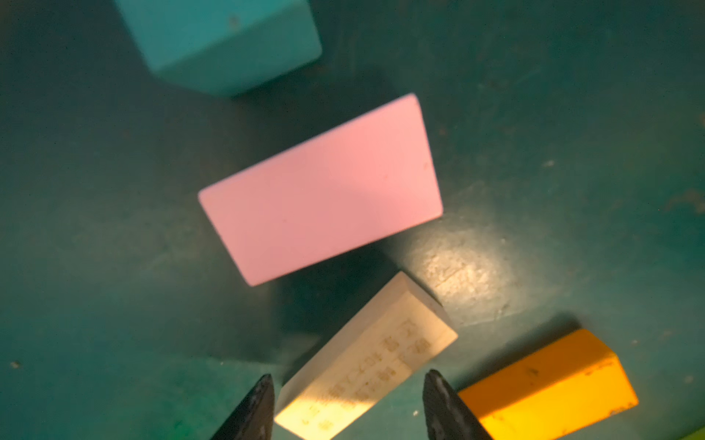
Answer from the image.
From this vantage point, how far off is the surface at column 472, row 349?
10.1 centimetres

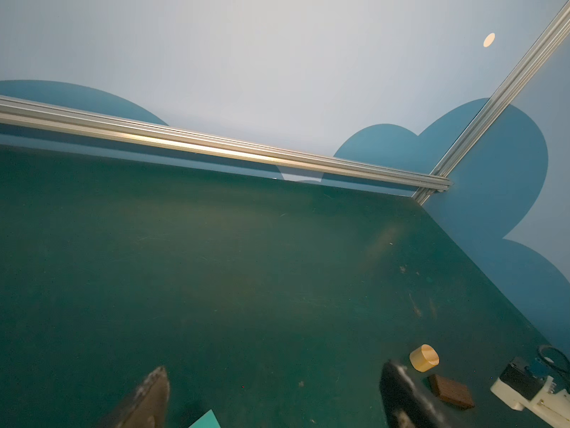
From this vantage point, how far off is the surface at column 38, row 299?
25.8 centimetres

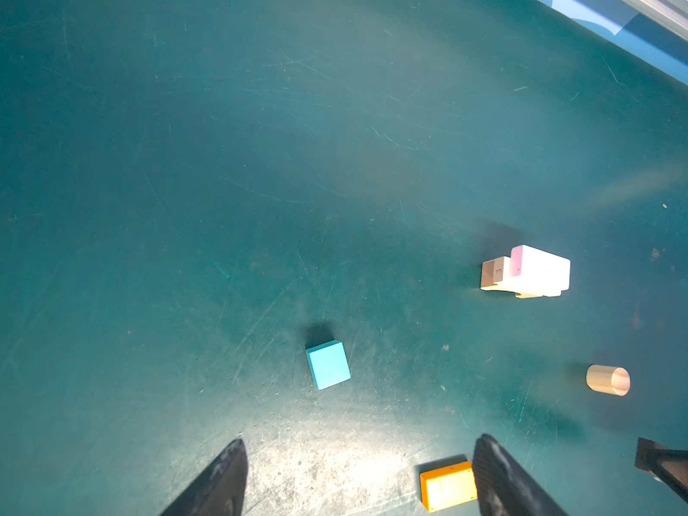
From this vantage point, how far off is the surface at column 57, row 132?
24.9 centimetres

